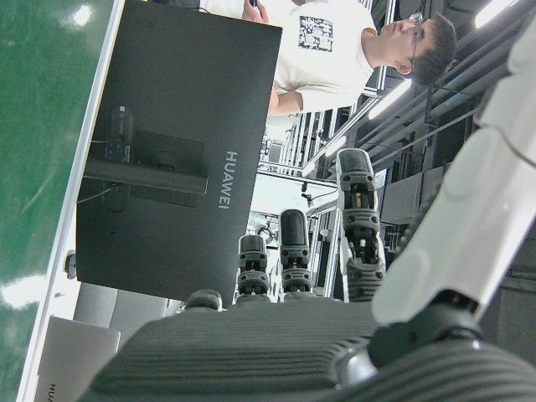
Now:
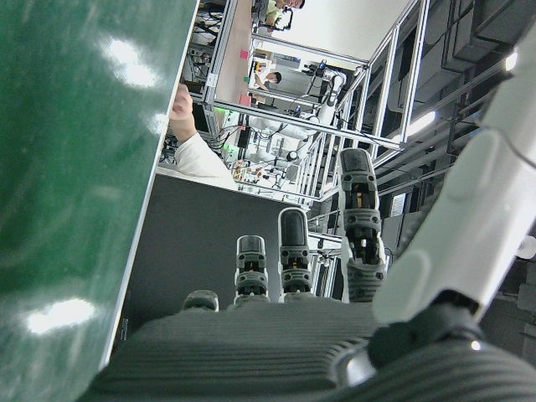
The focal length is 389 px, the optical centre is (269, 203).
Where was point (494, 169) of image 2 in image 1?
moved
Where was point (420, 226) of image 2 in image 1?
on the gripper
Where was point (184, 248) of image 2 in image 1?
[180, 70]
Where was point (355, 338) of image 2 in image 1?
on the gripper
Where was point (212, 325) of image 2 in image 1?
on the gripper
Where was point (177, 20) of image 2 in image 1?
out of view
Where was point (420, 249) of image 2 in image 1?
on the gripper
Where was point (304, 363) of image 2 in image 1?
on the gripper
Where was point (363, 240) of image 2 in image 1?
moved
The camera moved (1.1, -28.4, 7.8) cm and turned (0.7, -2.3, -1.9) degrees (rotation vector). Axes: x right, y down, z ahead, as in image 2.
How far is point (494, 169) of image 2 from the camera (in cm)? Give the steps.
Match in image 1: it moved, so can't triangulate
Estimated depth ≈ 6.7 cm
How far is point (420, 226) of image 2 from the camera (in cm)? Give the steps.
Match in image 1: it moves with the camera, so can't triangulate
Estimated depth ≈ 7.6 cm
